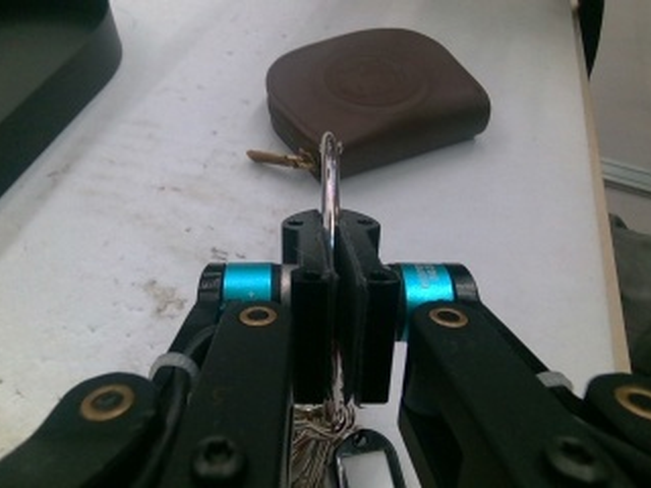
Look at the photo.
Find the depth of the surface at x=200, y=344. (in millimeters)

74 millimeters.

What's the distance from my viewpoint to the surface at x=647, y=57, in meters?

1.437 meters.

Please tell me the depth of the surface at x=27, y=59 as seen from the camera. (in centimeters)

27.4 centimeters.

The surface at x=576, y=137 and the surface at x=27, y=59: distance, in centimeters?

34.4 centimeters.

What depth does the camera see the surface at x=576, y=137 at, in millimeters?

260 millimeters.

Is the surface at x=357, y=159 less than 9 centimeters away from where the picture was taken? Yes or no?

No.

